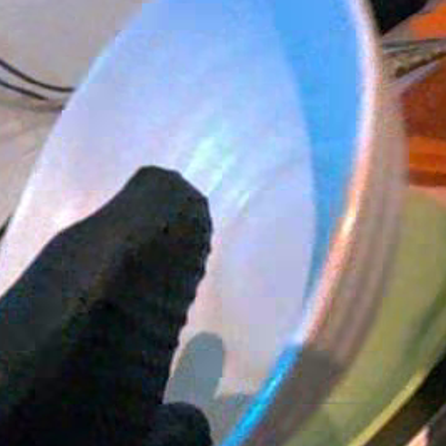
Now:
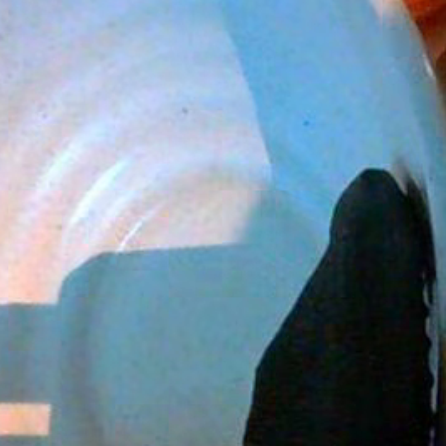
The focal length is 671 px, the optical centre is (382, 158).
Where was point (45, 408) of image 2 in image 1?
hidden
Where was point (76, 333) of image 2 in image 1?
hidden
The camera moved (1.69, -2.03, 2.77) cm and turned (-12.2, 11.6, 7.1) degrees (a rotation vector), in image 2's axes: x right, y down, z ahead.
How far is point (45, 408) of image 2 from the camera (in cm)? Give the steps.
Match in image 1: hidden, so can't triangulate
Depth ≈ 14.2 cm
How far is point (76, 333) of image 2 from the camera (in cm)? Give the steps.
Match in image 1: hidden, so can't triangulate
Depth ≈ 14.5 cm
